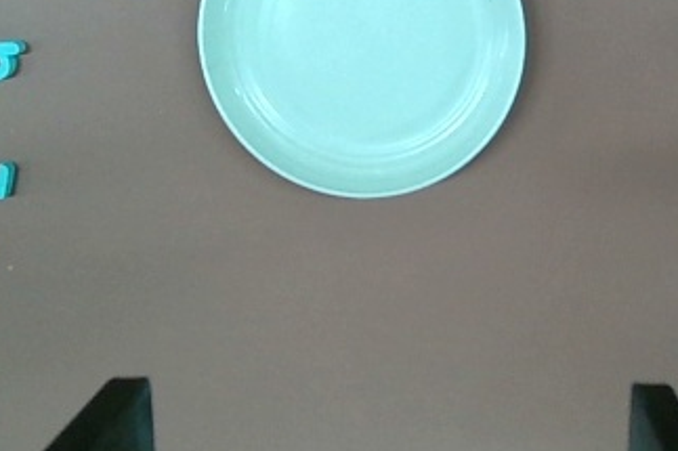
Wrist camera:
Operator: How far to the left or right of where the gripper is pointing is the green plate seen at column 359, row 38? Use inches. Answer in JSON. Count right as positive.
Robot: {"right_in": -1.7}
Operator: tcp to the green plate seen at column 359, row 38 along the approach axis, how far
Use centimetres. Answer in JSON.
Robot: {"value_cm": 36.0}
